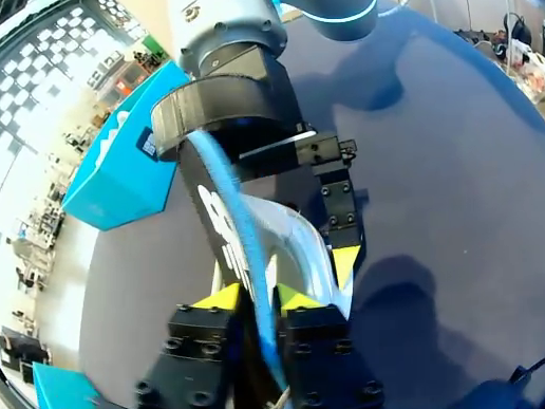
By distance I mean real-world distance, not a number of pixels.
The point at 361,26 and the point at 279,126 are 20 cm apart.
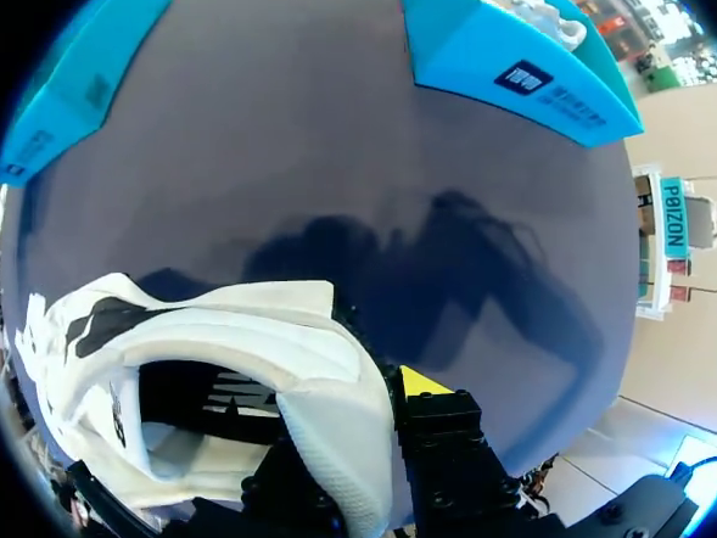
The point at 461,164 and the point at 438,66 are 11 cm apart.
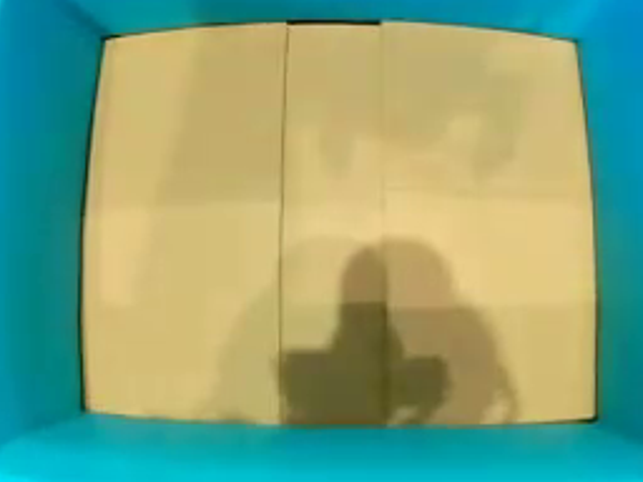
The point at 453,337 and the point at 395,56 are 20 cm apart.
